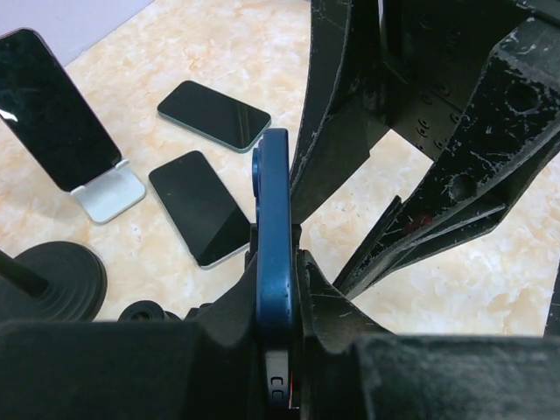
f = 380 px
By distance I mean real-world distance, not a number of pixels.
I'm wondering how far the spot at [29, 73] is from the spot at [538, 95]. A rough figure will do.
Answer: About 41 cm apart.
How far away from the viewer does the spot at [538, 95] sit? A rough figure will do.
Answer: Around 8 cm.
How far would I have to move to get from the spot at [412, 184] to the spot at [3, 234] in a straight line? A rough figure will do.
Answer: It comes to 47 cm.
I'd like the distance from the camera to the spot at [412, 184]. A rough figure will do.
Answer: It's about 44 cm away.
